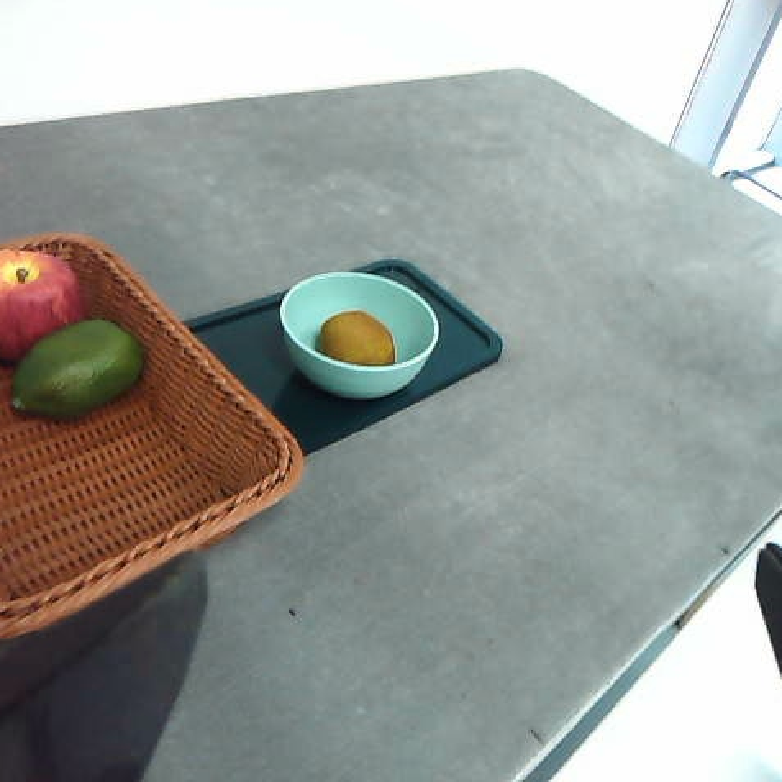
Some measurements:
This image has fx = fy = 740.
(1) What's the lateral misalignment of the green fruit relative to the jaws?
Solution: left 10.1 inches
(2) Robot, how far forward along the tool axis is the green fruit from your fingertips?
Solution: 13.3 inches
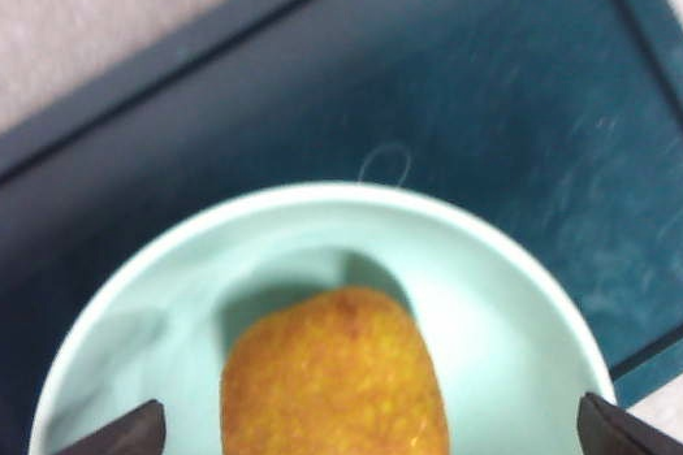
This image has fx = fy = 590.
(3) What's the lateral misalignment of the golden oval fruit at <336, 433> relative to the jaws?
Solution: left 0.4 inches
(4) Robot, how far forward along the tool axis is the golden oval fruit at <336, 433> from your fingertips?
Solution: 0.2 inches
